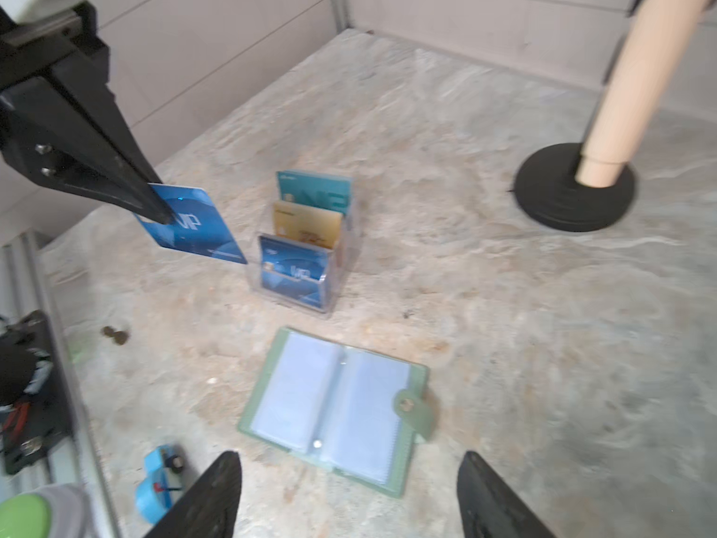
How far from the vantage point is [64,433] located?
31.6 cm

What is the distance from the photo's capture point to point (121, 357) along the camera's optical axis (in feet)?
1.188

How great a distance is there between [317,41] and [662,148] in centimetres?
64.9

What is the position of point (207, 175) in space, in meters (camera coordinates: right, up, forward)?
(-0.250, 0.141, 0.517)

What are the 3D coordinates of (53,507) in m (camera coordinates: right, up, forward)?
(-0.273, -0.199, 0.256)

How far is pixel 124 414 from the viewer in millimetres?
322

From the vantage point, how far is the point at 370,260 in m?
0.372

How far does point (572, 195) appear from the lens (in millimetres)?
353

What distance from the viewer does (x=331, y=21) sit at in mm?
728

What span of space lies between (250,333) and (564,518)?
12.34 inches

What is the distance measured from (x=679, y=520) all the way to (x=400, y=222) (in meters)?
0.322

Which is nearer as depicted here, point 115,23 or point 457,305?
point 457,305

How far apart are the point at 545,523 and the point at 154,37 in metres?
0.777

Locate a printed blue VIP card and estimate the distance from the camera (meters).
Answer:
[195, 226], 0.194 meters

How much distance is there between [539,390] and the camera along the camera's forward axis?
27.1 cm

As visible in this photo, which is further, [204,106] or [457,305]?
[204,106]

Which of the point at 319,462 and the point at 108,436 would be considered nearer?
the point at 319,462

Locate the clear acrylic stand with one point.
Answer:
[302, 258]

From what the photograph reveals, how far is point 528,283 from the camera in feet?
1.063
